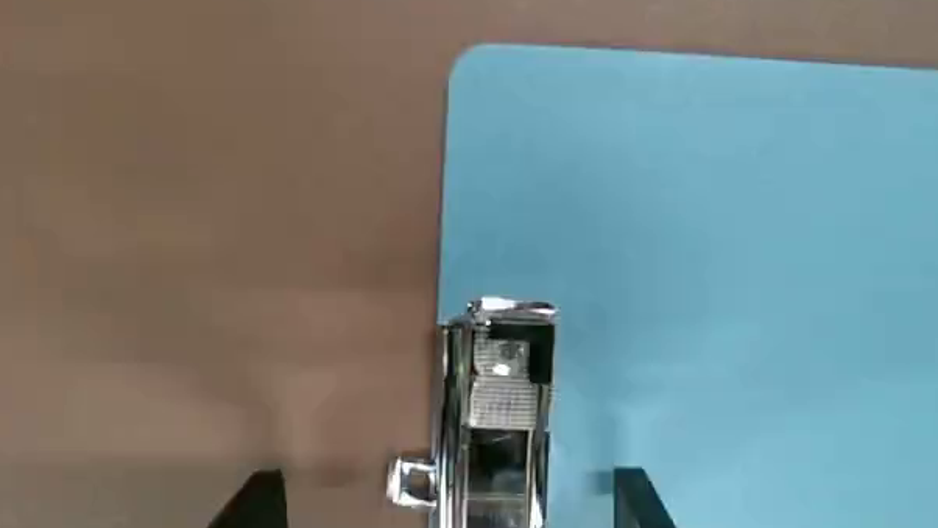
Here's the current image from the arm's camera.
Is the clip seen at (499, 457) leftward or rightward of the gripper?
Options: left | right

right

